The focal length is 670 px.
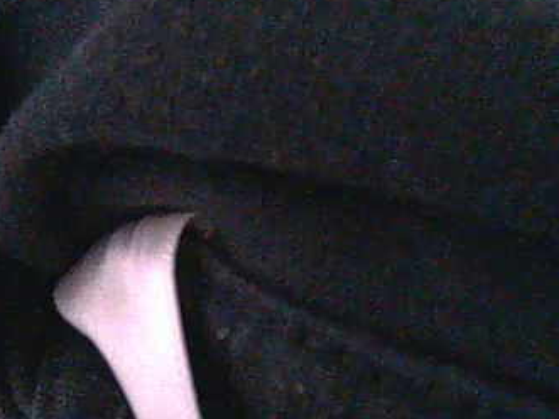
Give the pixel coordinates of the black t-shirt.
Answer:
[455, 222]

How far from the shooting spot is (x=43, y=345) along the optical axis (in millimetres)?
70

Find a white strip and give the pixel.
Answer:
(159, 391)

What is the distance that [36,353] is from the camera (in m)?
0.07

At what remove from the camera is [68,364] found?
0.220 feet

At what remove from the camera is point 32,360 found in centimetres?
7.0

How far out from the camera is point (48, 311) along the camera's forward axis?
0.07m

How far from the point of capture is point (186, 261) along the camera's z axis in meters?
0.06

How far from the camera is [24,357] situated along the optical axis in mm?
70
